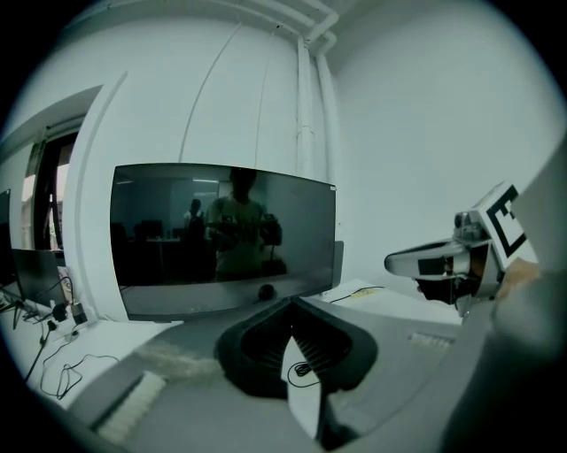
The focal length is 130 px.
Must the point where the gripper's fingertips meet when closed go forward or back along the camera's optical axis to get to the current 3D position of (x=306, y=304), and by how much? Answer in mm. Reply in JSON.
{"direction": "back", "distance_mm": 23}

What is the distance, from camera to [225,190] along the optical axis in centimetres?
27.4

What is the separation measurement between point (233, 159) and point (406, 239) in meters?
0.877

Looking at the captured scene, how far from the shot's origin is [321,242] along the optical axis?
406 millimetres

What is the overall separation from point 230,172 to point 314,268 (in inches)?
13.80

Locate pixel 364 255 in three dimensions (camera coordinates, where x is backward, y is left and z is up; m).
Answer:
(-0.738, -0.473, -0.160)

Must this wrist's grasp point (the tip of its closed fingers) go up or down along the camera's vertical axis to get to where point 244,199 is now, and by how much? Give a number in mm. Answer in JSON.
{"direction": "up", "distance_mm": 121}

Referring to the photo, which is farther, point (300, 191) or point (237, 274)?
point (300, 191)

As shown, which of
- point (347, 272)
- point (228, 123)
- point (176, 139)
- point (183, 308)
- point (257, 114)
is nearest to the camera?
point (183, 308)

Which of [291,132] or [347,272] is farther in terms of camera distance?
[347,272]

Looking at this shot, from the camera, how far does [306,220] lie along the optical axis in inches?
14.79

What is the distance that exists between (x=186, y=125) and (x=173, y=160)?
0.525 ft

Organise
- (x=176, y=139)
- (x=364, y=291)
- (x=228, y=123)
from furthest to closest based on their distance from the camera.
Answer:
1. (x=364, y=291)
2. (x=228, y=123)
3. (x=176, y=139)

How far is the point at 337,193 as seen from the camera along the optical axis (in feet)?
2.132

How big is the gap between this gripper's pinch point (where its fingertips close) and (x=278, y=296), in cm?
27.8

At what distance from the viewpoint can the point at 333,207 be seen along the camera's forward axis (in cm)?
42.2

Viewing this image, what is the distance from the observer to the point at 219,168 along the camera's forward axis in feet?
0.865

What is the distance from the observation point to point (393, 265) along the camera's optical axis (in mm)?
125

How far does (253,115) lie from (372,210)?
0.797m

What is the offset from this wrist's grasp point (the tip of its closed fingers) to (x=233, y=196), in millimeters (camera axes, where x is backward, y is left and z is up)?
(-173, 127, 126)

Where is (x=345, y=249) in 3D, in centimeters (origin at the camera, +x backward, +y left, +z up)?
(-80.2, -37.0, -12.7)

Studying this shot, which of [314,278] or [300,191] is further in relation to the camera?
[314,278]

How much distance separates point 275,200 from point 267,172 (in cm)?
7.1

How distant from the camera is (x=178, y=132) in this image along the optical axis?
0.363 m

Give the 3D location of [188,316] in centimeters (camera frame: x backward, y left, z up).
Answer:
(-24.3, 23.5, -20.9)

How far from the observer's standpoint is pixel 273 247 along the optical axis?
334 millimetres

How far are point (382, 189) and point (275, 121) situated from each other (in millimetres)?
672
